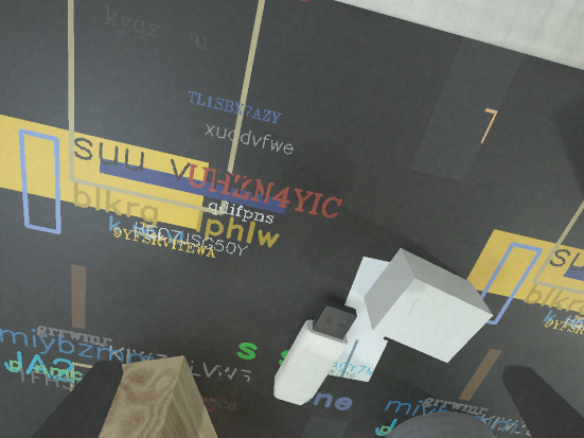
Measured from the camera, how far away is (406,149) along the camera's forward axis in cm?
12.7

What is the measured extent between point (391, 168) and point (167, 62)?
0.232 ft

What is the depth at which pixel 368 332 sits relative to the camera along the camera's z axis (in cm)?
15.8

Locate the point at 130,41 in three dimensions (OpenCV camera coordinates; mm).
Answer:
(-43, -47, 114)

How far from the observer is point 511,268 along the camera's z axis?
0.146 meters

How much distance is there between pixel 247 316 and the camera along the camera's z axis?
0.154 m

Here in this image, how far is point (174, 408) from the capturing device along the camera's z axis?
144 millimetres

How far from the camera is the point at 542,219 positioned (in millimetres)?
138

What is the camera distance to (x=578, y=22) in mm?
114

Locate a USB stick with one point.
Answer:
(314, 353)

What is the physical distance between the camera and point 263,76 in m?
0.118

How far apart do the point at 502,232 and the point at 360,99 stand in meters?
0.065

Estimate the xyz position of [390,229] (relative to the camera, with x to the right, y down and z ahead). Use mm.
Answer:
(32, 4, 139)

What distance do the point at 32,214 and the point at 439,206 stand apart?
0.431 feet

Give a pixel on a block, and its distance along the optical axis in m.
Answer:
(425,307), 0.130 m

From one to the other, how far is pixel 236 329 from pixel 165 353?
0.103 ft
